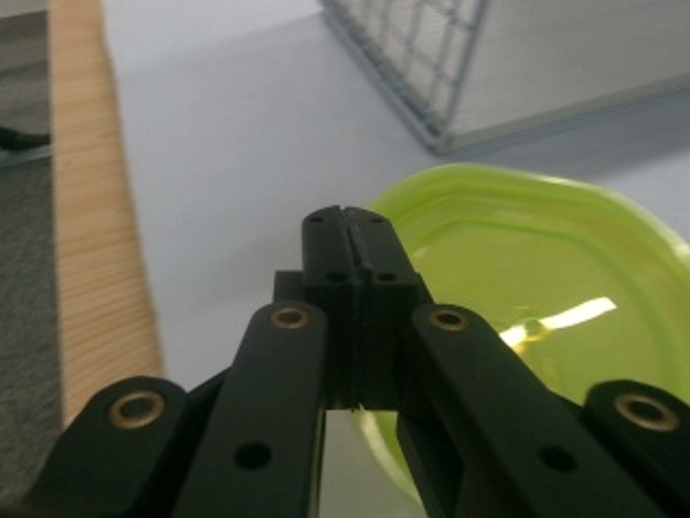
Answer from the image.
Operator: Which is more close to camera, pixel (240,152) or pixel (184,35)?
Robot: pixel (240,152)
Operator: Pixel (343,478) or pixel (231,227): which one is farther away from the camera?
Robot: pixel (231,227)
Operator: How far is pixel (7,72) from where the picture was taken in cm? Roughly is fine.
Robot: 130
Operator: Compute the depth of pixel (240,227) in camera coordinates. [cm] Roughly is fine.
Robot: 21
Operator: Where along the depth axis is pixel (397,372), counting from the camera in cm? Roughly is fine.
Robot: 9
Operator: Give me the direct distance from pixel (343,478) to pixel (240,152). [cm] Roughly is fine.
Robot: 16
Operator: Measure how far pixel (7,72) and pixel (240,227) are from each other. [cm] Roughly is fine.
Robot: 154
